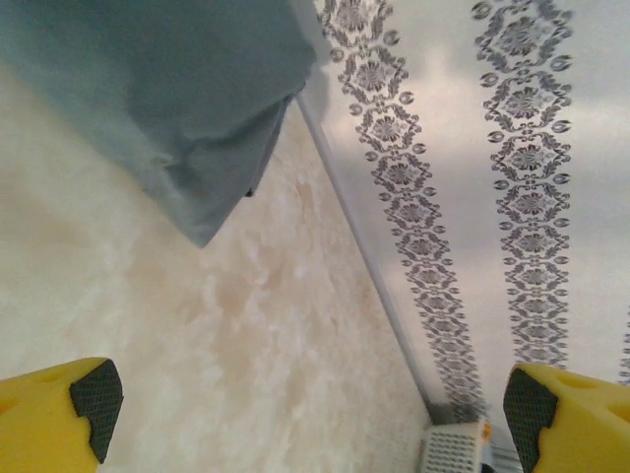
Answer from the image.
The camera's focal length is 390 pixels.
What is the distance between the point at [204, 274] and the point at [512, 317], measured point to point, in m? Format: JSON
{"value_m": 0.471}
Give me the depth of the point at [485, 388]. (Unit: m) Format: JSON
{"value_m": 0.712}
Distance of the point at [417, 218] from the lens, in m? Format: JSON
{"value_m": 0.489}
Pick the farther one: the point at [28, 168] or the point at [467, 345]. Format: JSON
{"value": "point at [467, 345]"}
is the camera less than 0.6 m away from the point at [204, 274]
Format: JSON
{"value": true}
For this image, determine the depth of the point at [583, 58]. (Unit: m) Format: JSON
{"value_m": 0.316}
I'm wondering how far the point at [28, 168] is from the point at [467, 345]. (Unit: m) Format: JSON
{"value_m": 0.639}
